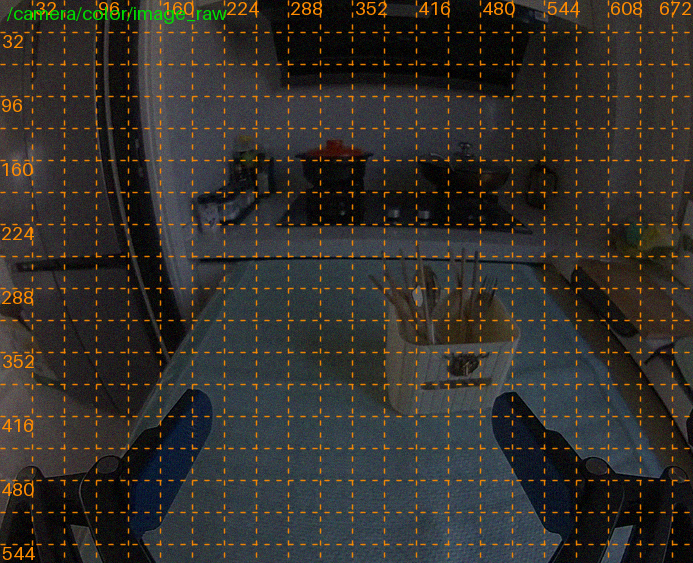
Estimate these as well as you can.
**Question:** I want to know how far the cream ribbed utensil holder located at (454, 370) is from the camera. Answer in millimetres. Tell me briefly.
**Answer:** 381 mm, roughly.

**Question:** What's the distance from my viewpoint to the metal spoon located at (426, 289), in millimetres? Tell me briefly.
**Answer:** Somewhere near 459 mm.

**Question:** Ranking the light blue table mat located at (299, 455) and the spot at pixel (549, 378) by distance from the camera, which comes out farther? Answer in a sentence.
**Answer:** I think the spot at pixel (549, 378).

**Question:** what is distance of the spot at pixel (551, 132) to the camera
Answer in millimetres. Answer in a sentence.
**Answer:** I'd estimate 1069 mm.

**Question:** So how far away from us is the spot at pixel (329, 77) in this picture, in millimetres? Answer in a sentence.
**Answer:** The camera is 1062 mm from the spot at pixel (329, 77).

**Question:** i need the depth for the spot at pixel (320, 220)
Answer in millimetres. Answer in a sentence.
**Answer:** I'd estimate 956 mm.

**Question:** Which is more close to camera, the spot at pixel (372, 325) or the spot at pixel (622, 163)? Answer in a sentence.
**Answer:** The nearer one is the spot at pixel (372, 325).

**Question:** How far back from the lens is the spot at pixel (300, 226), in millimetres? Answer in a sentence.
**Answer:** It's about 920 mm away.

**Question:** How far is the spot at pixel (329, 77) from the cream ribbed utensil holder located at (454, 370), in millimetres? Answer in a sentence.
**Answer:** The distance is about 1106 mm.

